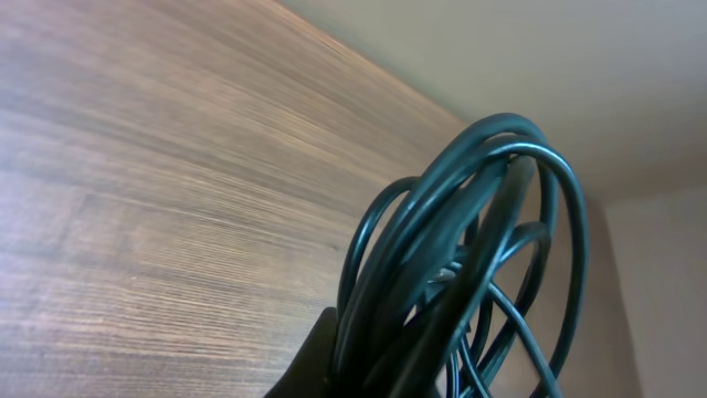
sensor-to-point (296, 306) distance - 12.9in
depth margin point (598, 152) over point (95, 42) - 13.9in
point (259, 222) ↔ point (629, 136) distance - 24.4in
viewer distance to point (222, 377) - 10.8in
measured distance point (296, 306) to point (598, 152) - 24.2in
